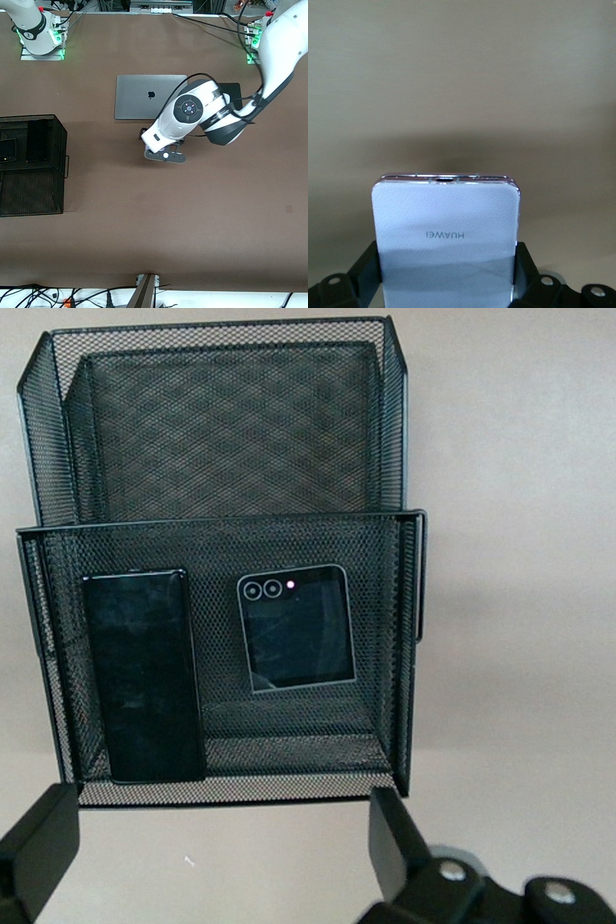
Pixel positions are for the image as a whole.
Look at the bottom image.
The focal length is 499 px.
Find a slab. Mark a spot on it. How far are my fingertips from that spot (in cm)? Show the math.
Where the fingertips would meet: pixel (228, 799), depth: about 16.4 cm
Slab: pixel (144, 674), depth: about 33.7 cm
Forward = object depth - fingertip depth = 33.7 - 16.4 = 17.3 cm
Right of the fingertips: about -6.8 cm
Down from the fingertips: about -2.2 cm
Total distance = sqrt(forward^2 + right^2 + down^2) = sqrt(17.3^2 + (-6.8)^2 + (-2.2)^2) = 18.7 cm
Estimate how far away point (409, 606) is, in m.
0.329
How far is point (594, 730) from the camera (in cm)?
49.9
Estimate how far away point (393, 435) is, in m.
0.345
